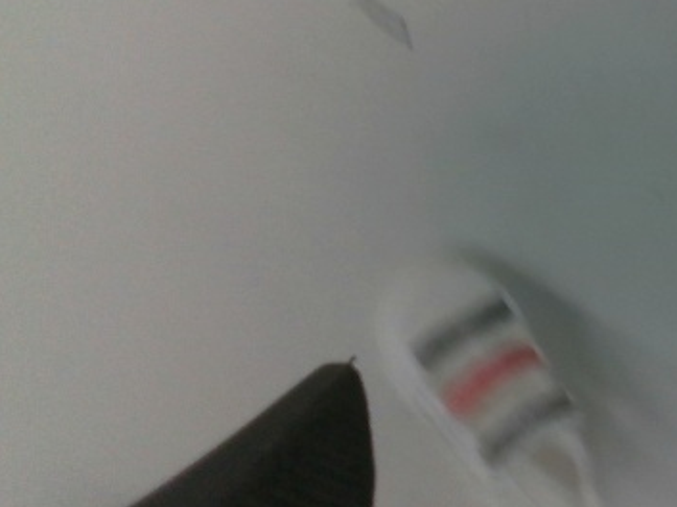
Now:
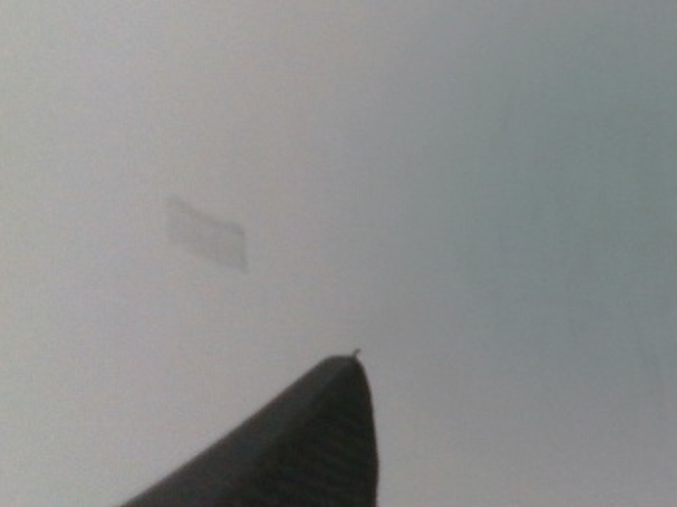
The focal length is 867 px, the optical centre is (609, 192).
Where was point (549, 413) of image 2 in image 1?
[622, 245]
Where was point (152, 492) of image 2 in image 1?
on the gripper
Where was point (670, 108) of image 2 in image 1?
out of view
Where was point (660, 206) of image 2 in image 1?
out of view
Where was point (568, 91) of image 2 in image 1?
out of view
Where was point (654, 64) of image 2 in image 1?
out of view
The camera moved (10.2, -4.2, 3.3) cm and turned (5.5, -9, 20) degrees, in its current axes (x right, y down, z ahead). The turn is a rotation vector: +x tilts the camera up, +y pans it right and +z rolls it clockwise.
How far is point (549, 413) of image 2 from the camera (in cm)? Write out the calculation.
Match in image 1: (622, 245)
Lens distortion: small
Without the rotation = (622, 245) rotated by (-5.5, 9, -20) degrees = (790, 297)
Parallax in x = 790 − 549 = 241 px
Pixels from centre = 790 − 609 = 181 px
Depth = (focal length × move right − pixels from centre × move ahead) / parallax = (867 × 10.2 − 181 × 3.3) / 241 = (8843.4 − 597.3) / 241 = 8246.1 / 241 = 34.2 cm
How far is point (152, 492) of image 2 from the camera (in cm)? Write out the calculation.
Match in image 1: it moves with the camera, so can't triangulate
Estimated depth ≈ 8.6 cm
